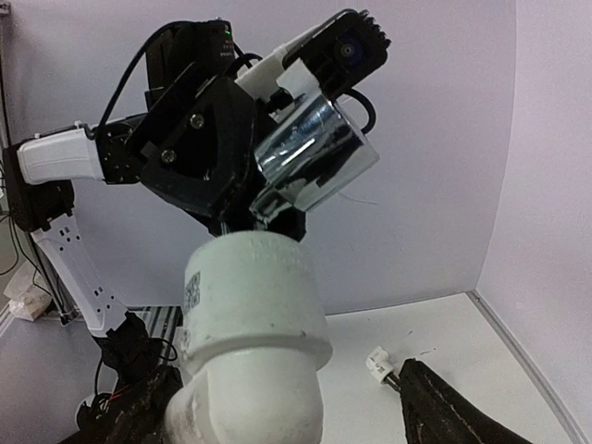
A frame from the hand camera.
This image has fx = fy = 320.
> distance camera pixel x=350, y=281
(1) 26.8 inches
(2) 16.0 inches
1
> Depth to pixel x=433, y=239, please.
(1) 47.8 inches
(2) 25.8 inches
2
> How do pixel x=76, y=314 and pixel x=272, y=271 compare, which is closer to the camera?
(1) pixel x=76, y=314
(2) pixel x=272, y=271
2
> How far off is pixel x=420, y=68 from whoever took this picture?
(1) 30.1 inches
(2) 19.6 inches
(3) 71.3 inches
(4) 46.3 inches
2
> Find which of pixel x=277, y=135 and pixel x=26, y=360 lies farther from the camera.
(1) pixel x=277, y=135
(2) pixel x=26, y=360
2
